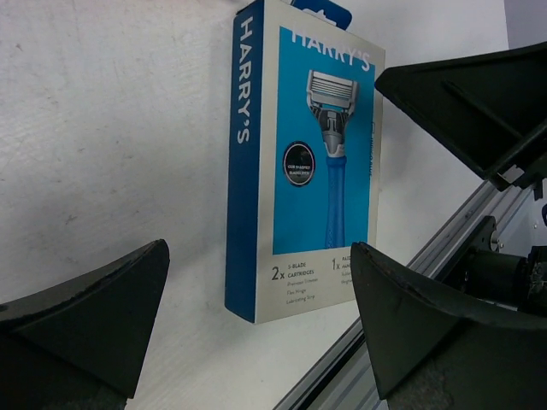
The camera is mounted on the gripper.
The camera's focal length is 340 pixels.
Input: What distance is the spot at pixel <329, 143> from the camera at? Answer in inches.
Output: Approximately 8.7 in.
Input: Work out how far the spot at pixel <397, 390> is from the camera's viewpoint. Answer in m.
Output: It's about 0.095 m away.
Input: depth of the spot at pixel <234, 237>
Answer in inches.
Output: It's 8.2 in away.
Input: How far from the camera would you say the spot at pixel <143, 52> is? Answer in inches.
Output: The spot at pixel <143, 52> sits about 7.0 in away.
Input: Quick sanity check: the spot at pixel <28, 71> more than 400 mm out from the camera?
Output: No
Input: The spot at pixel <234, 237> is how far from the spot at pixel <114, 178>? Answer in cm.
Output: Roughly 7.6 cm.
